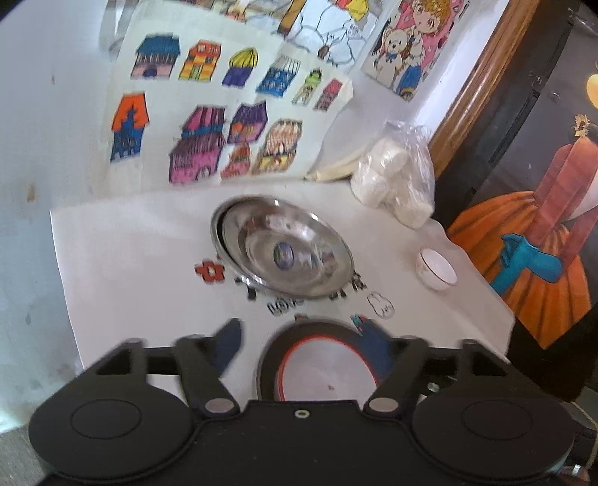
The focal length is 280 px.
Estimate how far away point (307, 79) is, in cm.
34.9
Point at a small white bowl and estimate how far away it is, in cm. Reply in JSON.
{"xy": [434, 272], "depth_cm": 45.7}
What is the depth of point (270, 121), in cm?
37.2
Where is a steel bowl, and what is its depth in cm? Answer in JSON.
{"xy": [281, 248], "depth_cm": 34.1}
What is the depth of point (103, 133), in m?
0.215
